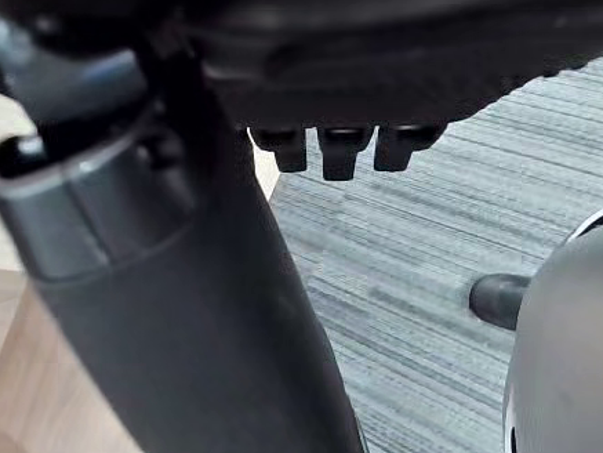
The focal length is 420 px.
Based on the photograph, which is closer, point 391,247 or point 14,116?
point 14,116

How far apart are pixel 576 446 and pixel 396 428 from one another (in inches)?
19.16

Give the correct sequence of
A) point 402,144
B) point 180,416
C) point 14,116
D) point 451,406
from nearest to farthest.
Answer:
1. point 180,416
2. point 402,144
3. point 14,116
4. point 451,406

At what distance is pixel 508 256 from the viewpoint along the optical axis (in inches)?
22.20

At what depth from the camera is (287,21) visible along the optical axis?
0.163 feet

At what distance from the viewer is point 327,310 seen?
631mm

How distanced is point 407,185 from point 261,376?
593 mm

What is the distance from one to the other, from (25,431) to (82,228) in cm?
87.4

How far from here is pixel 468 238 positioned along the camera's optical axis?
22.99 inches

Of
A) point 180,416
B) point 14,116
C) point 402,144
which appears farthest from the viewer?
point 14,116

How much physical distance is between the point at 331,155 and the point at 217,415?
8.5 centimetres

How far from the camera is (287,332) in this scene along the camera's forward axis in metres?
0.062

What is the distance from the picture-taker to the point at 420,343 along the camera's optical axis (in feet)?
1.902

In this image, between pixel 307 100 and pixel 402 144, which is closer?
pixel 307 100

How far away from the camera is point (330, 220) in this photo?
25.78 inches

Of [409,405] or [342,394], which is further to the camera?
[409,405]

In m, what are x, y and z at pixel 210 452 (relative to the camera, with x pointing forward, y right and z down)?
(0.061, -0.014, 0.034)

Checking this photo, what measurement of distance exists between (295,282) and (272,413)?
20 mm

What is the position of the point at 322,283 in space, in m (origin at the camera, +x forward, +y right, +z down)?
(0.641, 0.032, 0.089)

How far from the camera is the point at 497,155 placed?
592mm

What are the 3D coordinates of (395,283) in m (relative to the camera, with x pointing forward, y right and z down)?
(0.605, 0.136, 0.083)

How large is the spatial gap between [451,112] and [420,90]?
0.040 ft

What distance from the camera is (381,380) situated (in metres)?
0.587
